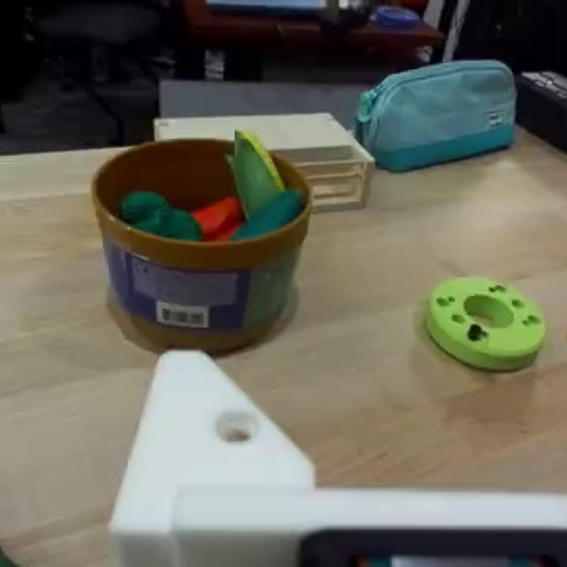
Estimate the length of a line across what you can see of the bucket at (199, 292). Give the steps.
Real size ≈ 11.6 cm
Edges: (104, 244), (300, 244)
Size in the image = 300 - 104 = 196 px
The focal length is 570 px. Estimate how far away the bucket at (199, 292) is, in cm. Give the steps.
Distance = focal length · real size / size in the image = 570 · 11.6 / 196 = 33.7 cm
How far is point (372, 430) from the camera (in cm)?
35.3
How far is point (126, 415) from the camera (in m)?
0.34
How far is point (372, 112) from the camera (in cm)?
60.9
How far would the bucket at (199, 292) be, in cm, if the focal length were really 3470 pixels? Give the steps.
Distance = focal length · real size / size in the image = 3470 · 11.6 / 196 = 205.4 cm
